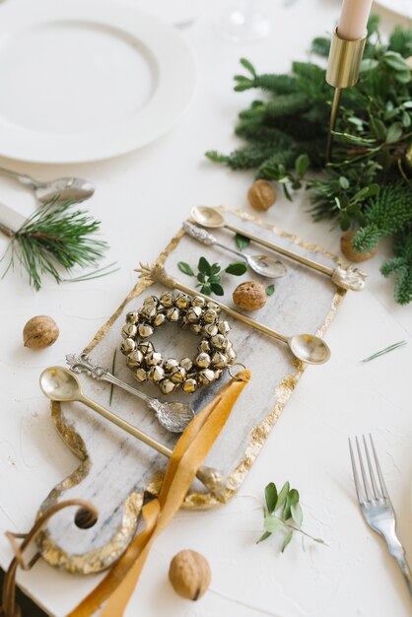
How far is the green leaf sprig seen at (283, 514) from where the picture was taken? Give it in mm. Roughly is fine. Just the number.

664

What's the depth to the ornate silver spoon seen at (294, 342)? Give it in mm. Roughly is fine. Just the number.

732

I'd like the distance from the camera to the gold spoon seen at (72, 392). Give it in mm. Roughly is fine. Just the number.

691

What depth would a depth sensor at the camera report for the jingle bell wreath? Give it in mm. Roughly is fine. Just the number.

691

Order the gold candle holder and the yellow satin ribbon seen at (164, 501) by distance to the camera: which is closest?

yellow satin ribbon

Which sits further from the lens, the spot at pixel (187, 499) or the spot at pixel (211, 26)?

spot at pixel (211, 26)

